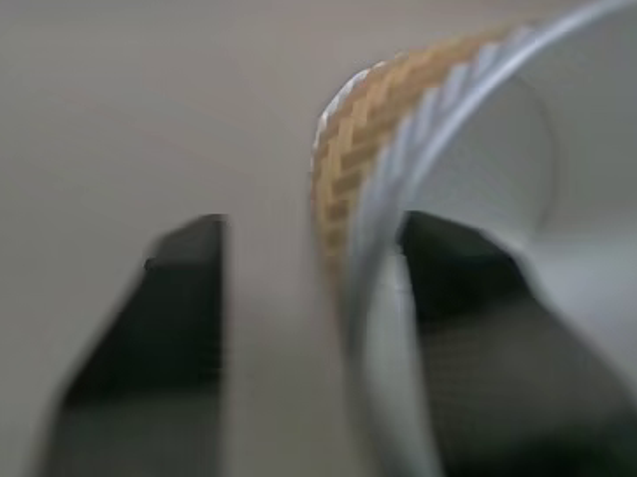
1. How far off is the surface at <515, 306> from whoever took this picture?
7.4 centimetres.
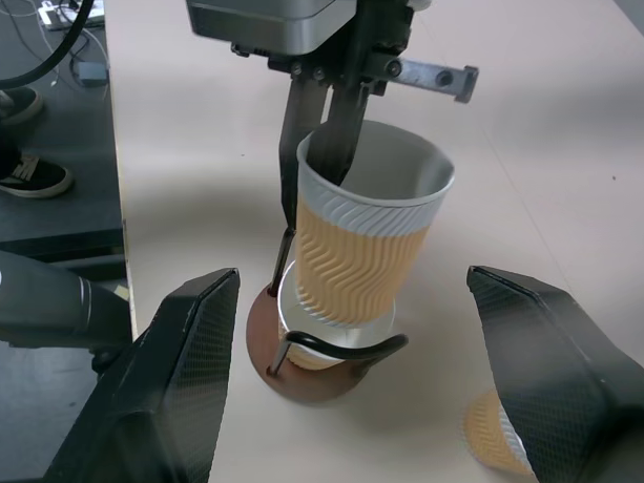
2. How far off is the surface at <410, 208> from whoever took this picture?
16.1 centimetres.
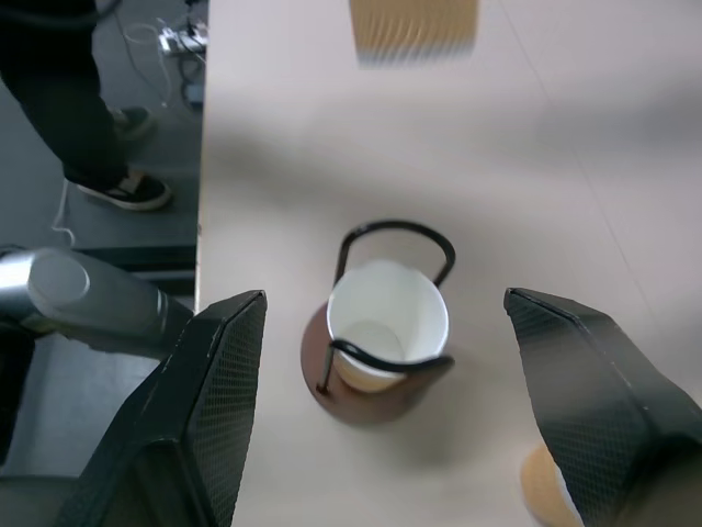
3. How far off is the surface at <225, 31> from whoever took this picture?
50.1 centimetres.
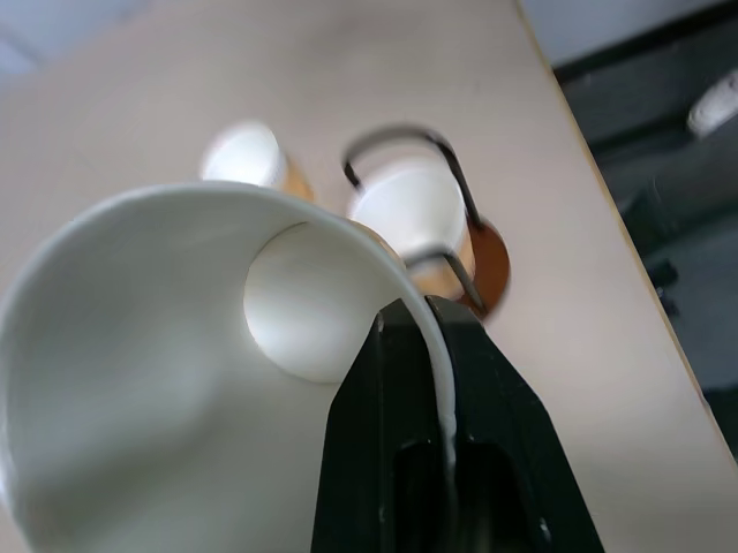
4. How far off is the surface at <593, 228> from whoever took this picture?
32.8 centimetres.
